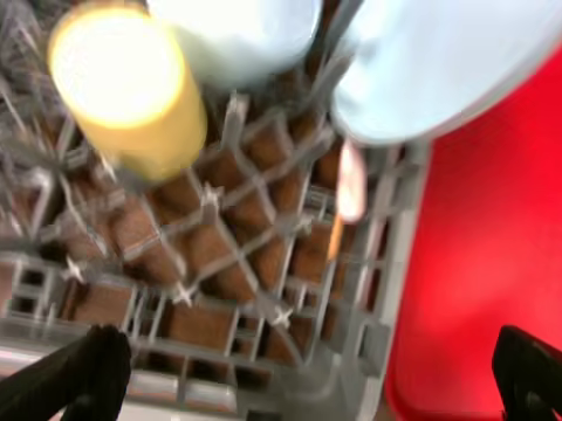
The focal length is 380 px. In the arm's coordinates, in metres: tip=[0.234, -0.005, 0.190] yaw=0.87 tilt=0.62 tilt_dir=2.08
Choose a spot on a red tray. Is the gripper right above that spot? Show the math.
Red tray: pixel (539, 257)
Where the gripper would land: (245, 287)
Gap right in the picture ≈ 0.277 m
Gap up in the picture ≈ 0.024 m
Picture right, in the arm's axes = (cos(yaw), sin(yaw)) = (cos(0.87), sin(0.87)) = (0.645, 0.764)
Picture up, in the arm's axes = (-sin(yaw), cos(yaw)) = (-0.764, 0.645)
Move = gap right × picture right + gap up × picture up = 0.277 × (0.645, 0.764) + 0.024 × (-0.764, 0.645) = (0.160, 0.227) m
Goal = tip + move = (0.234, -0.005) + (0.160, 0.227) = (0.394, 0.222) m
Distance to move = √(0.160² + 0.227²) = 0.278 m
Lined up (within 0.02 m)? 0.278 ≥ 0.02, so no
